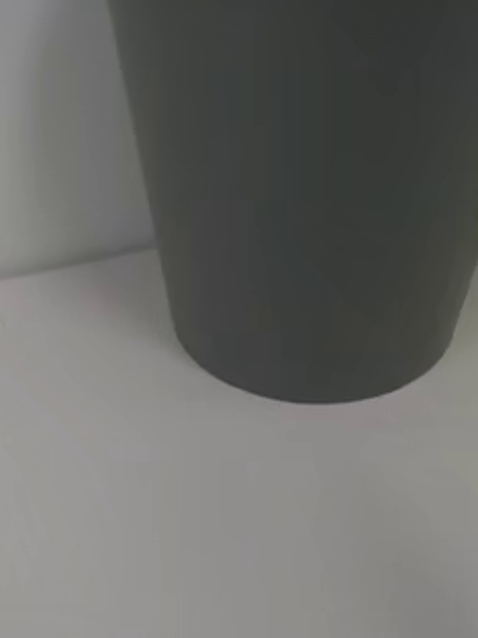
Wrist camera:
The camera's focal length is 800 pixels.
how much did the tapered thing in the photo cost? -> can't tell from the photo
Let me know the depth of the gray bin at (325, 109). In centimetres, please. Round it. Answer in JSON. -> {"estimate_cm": 29}
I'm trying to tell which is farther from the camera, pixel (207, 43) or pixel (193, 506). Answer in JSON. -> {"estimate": "pixel (193, 506)"}
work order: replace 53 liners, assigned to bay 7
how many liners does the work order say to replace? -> the work order says to replace 53 liners.
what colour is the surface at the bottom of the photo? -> off-white or pale grey
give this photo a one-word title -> container
